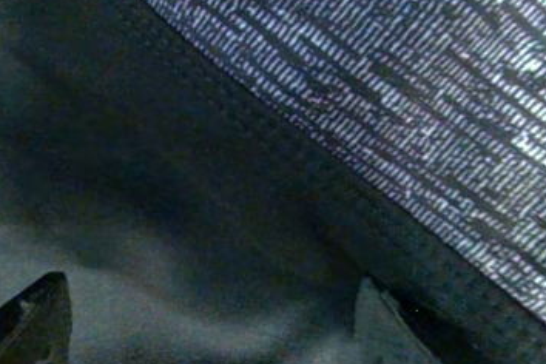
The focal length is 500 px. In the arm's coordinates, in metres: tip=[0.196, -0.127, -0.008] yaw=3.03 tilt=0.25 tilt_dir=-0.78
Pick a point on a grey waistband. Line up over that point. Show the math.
Grey waistband: pixel (423, 56)
Spot straight below the gripper: (225, 281)
Error right in the picture ≈ 0.033 m
Error up in the picture ≈ 0.049 m
Picture right, in the arm's axes = (cos(yaw), sin(yaw)) = (cos(3.03), sin(3.03)) = (-0.994, 0.111)
Picture up, in the arm's axes = (-sin(yaw), cos(yaw)) = (-0.111, -0.994)
Move = error right × picture right + error up × picture up = 0.033 × (-0.994, 0.111) + 0.049 × (-0.111, -0.994) = (-0.038, -0.045) m
Goal = tip + move = (0.196, -0.127) + (-0.038, -0.045) = (0.158, -0.172) m
Length of the move = √((-0.038)² + (-0.045)²) = 0.059 m
Lined up before the move (within 0.02 m)? 0.059 ≥ 0.02, so no
